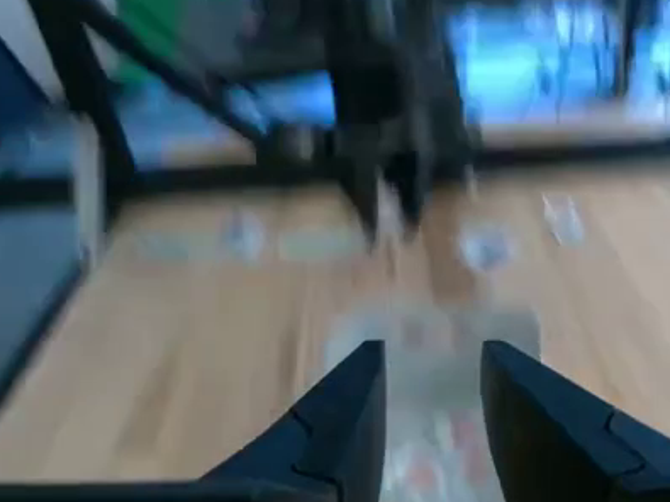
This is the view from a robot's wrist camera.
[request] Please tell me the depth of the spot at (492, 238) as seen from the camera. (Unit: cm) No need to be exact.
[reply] Approximately 56 centimeters
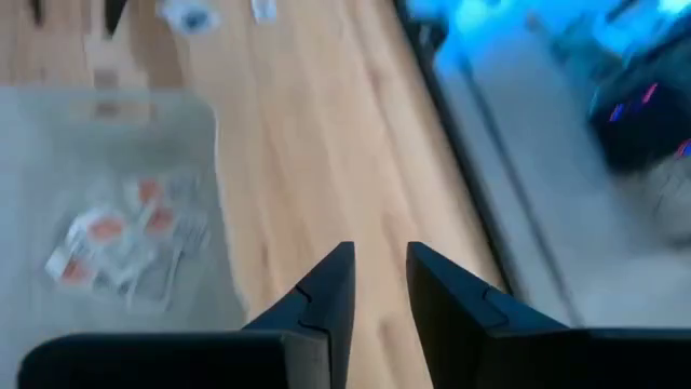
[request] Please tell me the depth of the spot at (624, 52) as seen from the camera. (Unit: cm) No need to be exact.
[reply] Approximately 270 centimeters
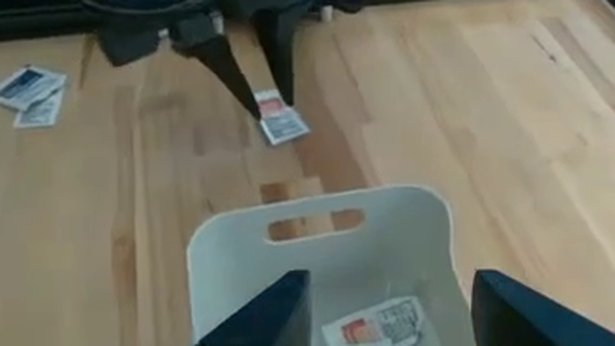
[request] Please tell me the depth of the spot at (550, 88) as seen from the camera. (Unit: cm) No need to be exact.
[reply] Approximately 50 centimeters
